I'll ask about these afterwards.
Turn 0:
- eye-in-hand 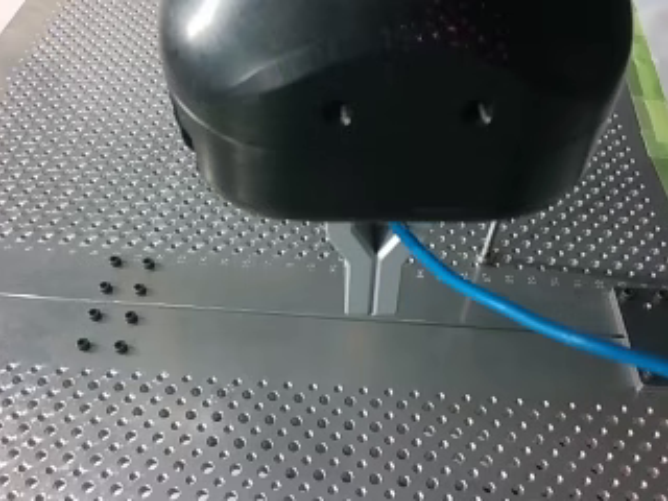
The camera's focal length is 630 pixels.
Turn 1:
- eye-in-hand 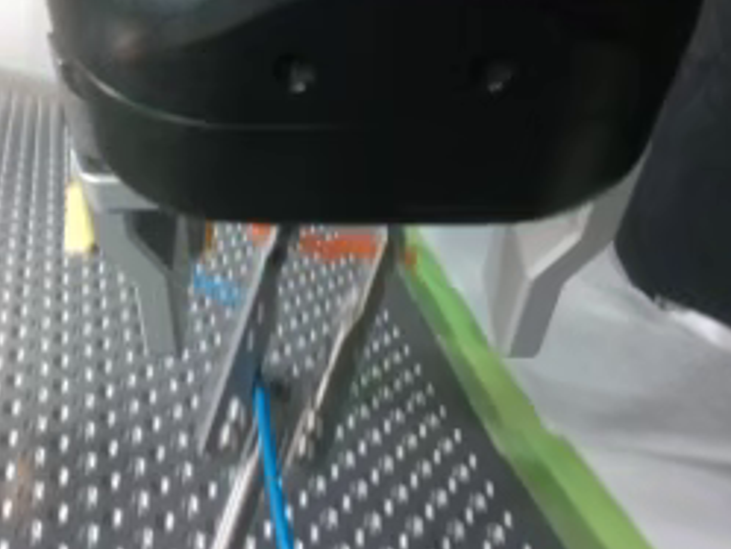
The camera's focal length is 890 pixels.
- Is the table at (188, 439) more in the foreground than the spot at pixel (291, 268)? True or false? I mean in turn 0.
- true
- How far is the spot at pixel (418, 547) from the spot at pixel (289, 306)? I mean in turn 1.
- Approximately 7.7 in.
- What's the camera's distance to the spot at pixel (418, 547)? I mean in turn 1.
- I'd estimate 14.7 in.
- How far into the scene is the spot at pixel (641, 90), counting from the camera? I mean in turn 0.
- Looks like 30.7 in.
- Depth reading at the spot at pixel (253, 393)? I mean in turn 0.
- Around 19.3 in.
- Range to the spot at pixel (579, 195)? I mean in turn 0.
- That's 25.7 in.
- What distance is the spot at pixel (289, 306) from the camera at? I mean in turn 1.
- The depth is 20.9 in.
